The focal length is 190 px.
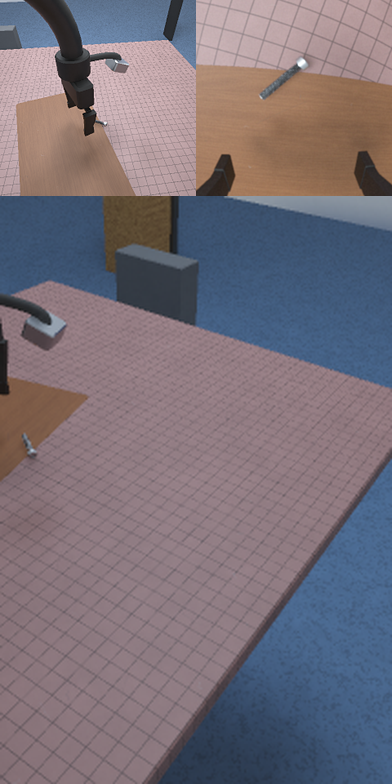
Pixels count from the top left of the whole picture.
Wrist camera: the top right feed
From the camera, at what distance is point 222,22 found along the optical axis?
0.509 ft

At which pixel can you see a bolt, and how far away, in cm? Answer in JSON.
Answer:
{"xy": [284, 77], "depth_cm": 16.5}

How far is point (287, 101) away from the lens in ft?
0.599

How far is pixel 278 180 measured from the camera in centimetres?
21.6

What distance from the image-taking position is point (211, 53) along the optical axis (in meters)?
0.164

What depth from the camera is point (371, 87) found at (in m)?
0.181

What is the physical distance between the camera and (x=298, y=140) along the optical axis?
0.648ft

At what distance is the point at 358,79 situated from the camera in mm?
178
